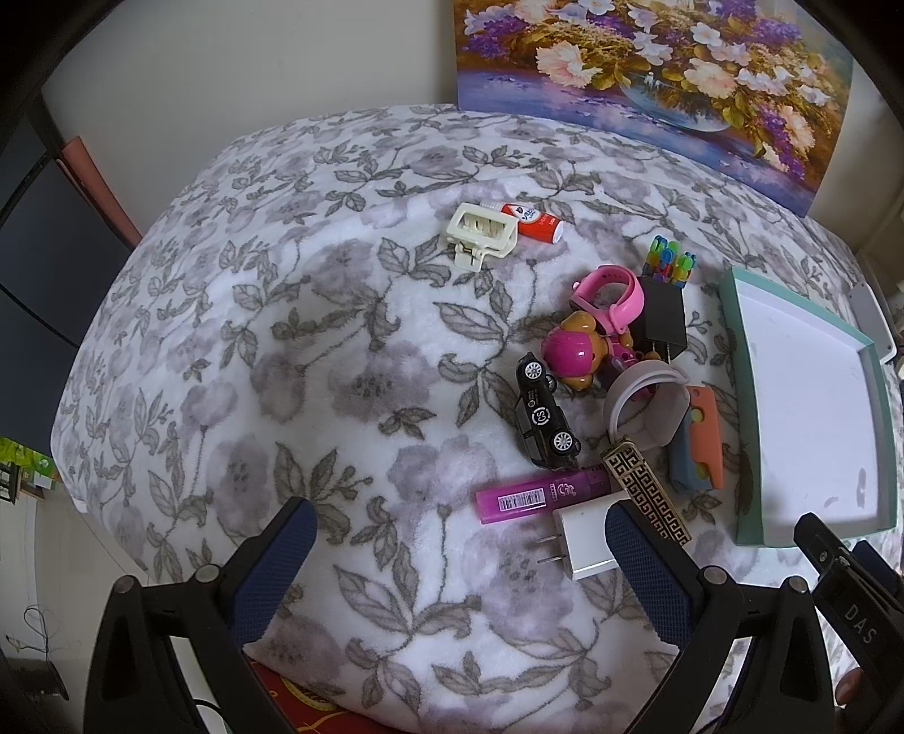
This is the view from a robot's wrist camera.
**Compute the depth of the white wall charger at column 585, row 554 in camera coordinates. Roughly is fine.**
16 centimetres

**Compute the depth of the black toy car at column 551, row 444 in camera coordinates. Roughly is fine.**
18 centimetres

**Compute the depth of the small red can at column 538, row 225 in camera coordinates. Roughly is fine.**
25 centimetres

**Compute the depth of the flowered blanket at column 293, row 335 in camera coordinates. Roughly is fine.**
25 centimetres

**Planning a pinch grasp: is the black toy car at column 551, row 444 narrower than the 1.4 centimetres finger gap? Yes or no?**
no

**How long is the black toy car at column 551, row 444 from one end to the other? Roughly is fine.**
7 centimetres

